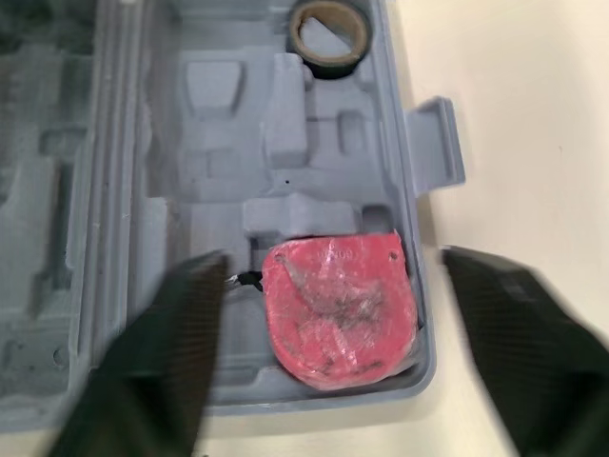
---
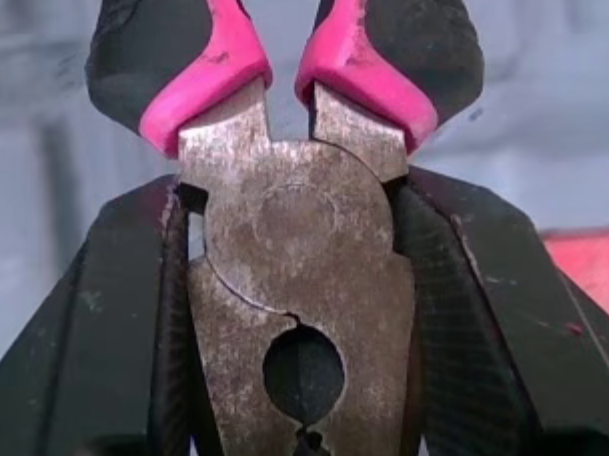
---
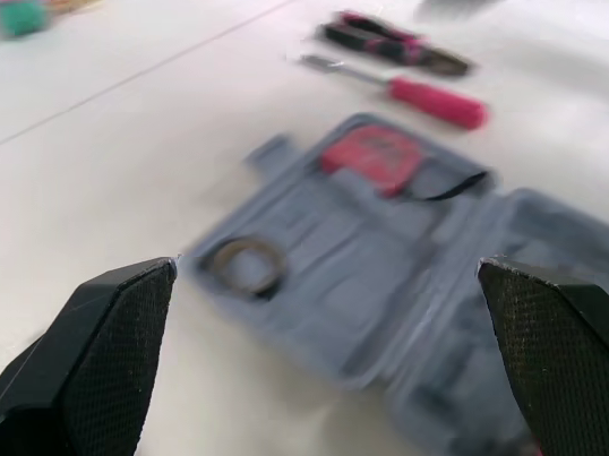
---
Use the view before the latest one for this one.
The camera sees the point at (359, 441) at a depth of 8 cm.
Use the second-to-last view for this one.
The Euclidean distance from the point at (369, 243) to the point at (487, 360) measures 2 cm.
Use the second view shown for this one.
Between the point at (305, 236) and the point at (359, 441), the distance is 2 cm.
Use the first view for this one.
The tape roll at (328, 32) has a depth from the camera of 19 cm.
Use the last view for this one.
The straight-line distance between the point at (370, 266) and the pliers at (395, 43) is 27 cm.
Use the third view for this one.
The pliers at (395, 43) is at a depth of 44 cm.
